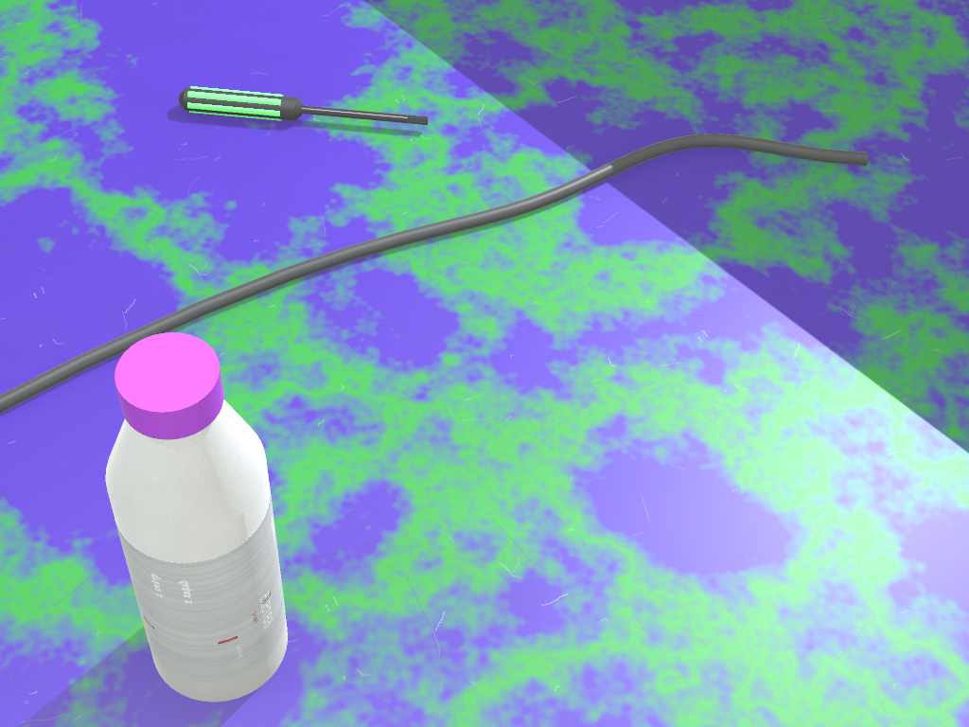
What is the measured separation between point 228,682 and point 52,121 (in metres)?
0.335

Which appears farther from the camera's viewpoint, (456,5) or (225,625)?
(456,5)

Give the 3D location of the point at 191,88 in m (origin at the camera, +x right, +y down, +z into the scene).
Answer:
(-0.146, -0.137, 0.726)

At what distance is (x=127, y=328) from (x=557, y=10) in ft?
1.016

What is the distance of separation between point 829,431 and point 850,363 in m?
0.041

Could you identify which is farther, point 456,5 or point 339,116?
point 456,5

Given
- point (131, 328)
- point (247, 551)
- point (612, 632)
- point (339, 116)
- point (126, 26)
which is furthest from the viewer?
point (126, 26)

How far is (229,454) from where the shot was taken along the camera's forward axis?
0.440 m

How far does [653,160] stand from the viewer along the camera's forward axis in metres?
0.723

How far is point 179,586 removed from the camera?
46.6 cm

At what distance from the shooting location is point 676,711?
53.2 centimetres

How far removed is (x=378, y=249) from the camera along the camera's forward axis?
670mm

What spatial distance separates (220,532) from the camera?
448 millimetres

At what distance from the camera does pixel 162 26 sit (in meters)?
0.776

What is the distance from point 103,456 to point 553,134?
0.920 feet

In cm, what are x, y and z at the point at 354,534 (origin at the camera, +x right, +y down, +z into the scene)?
(-5.1, 6.7, 57.5)

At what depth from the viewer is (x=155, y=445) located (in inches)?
16.84
